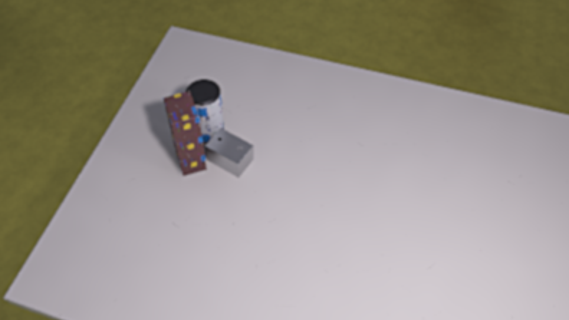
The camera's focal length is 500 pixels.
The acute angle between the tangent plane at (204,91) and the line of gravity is 90°.
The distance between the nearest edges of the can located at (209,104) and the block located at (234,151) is 0.009 meters.
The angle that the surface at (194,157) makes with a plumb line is 0°.
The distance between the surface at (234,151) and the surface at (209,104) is 0.101 meters.
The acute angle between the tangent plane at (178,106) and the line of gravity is 90°.
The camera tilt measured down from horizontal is 55°.
